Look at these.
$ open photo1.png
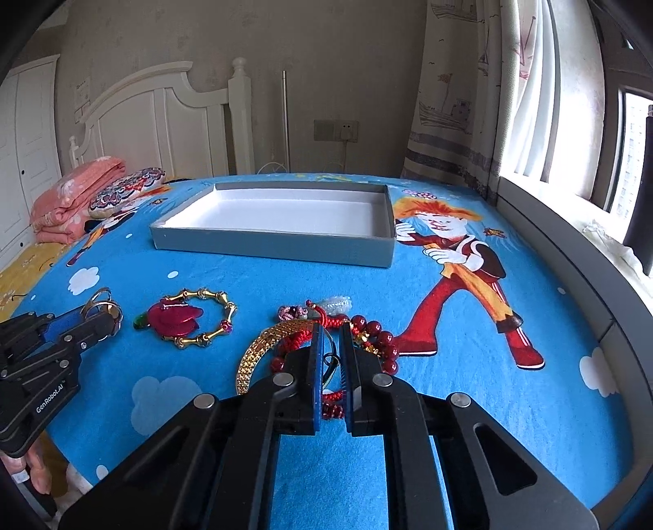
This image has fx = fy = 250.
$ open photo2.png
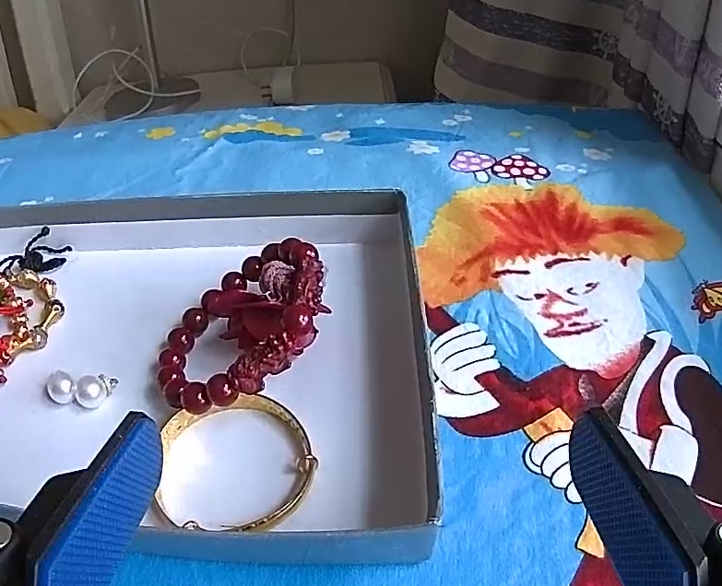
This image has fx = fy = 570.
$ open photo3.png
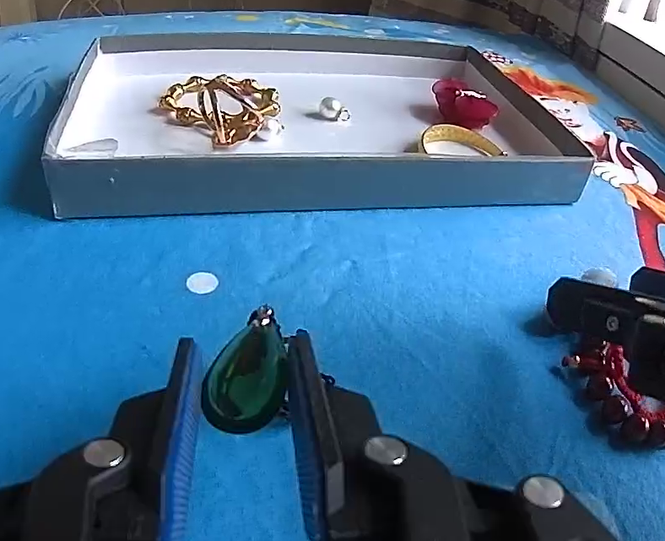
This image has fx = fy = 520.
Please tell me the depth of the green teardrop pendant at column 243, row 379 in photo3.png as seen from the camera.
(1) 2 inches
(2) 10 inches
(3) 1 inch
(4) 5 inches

(4)

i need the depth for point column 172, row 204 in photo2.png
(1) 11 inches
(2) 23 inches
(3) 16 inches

(1)

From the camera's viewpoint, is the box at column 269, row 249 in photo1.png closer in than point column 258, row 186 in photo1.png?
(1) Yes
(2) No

(1)

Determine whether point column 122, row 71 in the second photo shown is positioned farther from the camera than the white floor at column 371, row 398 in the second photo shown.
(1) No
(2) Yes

(2)

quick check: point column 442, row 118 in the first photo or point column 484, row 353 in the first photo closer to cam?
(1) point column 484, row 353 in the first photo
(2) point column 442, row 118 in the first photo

(1)

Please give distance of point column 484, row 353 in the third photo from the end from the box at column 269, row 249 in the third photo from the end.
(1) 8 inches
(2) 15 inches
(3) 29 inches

(1)

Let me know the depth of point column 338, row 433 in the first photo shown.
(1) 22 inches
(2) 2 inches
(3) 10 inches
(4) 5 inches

(4)

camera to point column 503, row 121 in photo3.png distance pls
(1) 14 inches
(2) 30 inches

(1)

